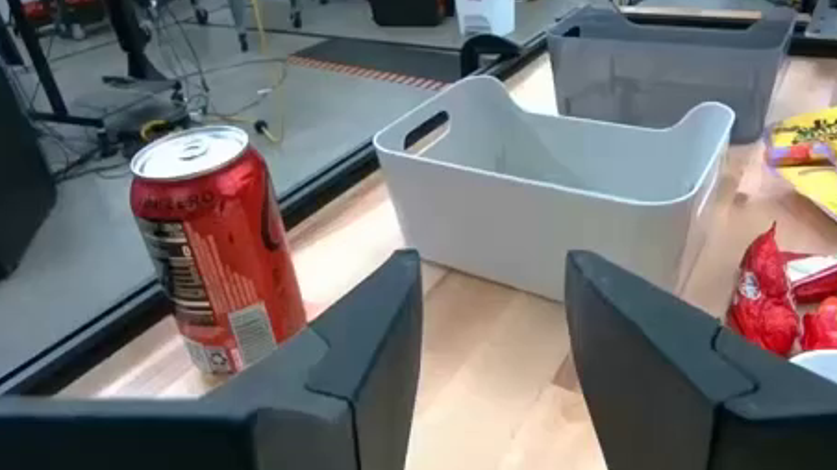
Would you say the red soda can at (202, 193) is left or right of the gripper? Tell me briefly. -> Pretty sure it's left.
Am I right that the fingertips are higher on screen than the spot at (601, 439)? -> Yes.
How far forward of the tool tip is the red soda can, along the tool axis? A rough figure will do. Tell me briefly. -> About 0.15 m, forward only.
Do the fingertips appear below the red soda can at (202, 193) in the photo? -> Yes.
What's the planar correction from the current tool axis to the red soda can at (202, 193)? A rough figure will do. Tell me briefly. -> Move 0.12 m left and 0.05 m down.
